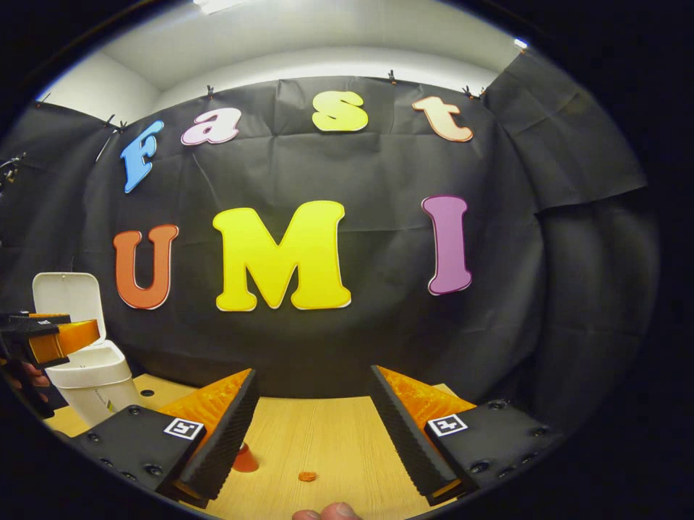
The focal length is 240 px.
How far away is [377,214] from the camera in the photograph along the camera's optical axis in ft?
1.951

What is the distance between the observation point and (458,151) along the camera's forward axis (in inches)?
25.89

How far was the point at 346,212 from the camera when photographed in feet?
1.931

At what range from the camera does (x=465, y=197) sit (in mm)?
628

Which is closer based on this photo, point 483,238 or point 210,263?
point 210,263

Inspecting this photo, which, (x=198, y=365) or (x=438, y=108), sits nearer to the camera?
(x=198, y=365)

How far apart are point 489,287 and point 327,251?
1.638ft

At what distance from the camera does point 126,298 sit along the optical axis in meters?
0.478

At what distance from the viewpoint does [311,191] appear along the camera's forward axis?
0.588m

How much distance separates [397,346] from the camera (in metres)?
0.583

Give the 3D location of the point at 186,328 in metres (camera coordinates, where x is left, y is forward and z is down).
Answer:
(0.448, 0.515, 0.222)

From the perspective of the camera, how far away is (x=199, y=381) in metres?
0.528

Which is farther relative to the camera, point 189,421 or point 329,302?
point 329,302

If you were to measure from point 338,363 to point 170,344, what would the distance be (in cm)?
51.2

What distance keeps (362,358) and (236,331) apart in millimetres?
348

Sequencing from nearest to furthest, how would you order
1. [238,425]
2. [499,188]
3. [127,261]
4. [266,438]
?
1. [238,425]
2. [266,438]
3. [127,261]
4. [499,188]

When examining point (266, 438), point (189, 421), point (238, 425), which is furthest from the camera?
point (266, 438)

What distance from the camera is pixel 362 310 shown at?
564 millimetres

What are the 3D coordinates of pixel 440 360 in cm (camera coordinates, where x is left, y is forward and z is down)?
(-29.7, 60.2, 33.9)

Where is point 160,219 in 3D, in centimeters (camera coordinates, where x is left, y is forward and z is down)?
(56.2, 52.7, -14.9)

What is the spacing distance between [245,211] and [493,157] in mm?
907

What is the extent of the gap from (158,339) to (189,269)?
293 mm

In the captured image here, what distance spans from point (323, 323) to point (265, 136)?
0.666 m
